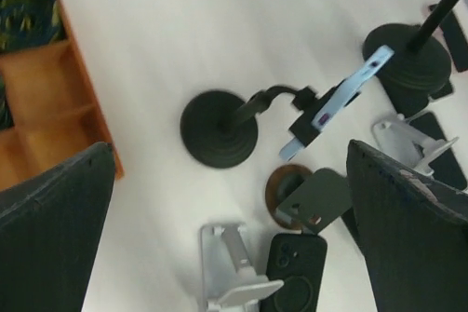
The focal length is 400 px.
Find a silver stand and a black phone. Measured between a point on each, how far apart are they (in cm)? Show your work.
Silver stand: at (406, 144), depth ≈ 67.2 cm
Black phone: at (297, 258), depth ≈ 49.9 cm
Offset across the image ≈ 24.3 cm
Depth offset = 67.2 - 49.9 = 17.3 cm
Straight-line distance = √(offset across the image² + depth offset²) = √(24.3² + 17.3²) = 29.8 cm
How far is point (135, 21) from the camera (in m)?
0.57
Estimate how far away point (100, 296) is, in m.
0.45
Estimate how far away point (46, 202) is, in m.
0.09
